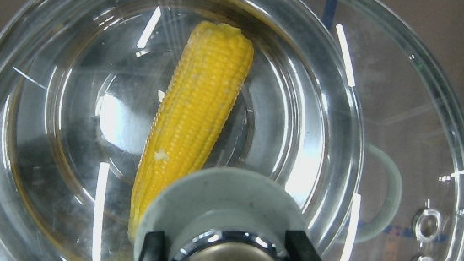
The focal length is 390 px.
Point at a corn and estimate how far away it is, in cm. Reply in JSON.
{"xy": [212, 71], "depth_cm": 26.6}
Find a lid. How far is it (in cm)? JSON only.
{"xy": [384, 216], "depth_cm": 28.1}
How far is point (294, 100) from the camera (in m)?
0.303
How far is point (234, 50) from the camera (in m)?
0.265
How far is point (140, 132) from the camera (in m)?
0.331
